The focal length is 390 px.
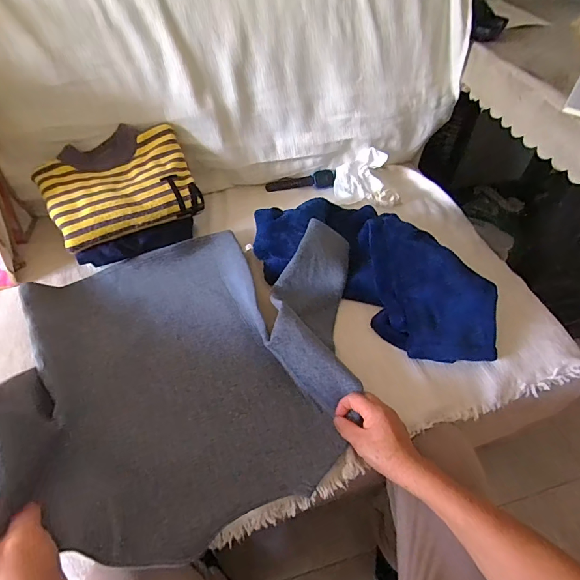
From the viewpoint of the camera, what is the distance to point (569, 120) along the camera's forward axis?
0.613 m

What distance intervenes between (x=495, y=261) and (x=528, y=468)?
694 millimetres

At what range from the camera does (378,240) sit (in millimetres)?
684

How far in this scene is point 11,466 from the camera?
0.357 meters

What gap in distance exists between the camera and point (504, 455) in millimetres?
1131

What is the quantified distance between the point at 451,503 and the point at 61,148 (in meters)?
0.813

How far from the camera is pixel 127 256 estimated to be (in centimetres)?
68.4

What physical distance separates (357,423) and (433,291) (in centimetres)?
24.5

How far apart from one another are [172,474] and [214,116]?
2.014ft

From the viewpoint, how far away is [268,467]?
49.3 cm

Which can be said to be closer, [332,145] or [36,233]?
[36,233]

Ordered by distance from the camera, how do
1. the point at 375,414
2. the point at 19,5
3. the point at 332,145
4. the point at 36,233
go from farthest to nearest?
the point at 332,145 > the point at 36,233 > the point at 19,5 > the point at 375,414

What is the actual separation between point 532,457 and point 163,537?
3.534 ft

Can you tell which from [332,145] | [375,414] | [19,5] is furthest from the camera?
[332,145]

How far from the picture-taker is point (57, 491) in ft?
1.242

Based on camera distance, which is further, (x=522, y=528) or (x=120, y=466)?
(x=120, y=466)

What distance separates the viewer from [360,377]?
1.919 feet

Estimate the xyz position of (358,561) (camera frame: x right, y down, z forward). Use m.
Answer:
(0.133, 0.526, 0.752)

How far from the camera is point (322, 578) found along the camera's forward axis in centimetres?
75.2

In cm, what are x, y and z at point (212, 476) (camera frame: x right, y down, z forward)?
(-9.5, 22.8, 47.5)

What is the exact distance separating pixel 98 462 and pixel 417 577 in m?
0.389

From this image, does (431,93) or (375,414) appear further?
(431,93)

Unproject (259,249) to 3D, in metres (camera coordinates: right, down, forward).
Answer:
(-0.054, -0.072, 0.692)
